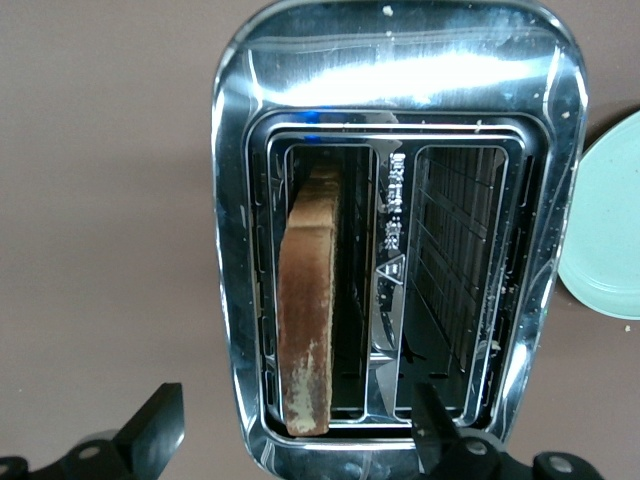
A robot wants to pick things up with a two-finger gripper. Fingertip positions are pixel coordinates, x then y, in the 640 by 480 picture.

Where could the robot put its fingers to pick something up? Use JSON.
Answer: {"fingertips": [[258, 319], [355, 319]]}

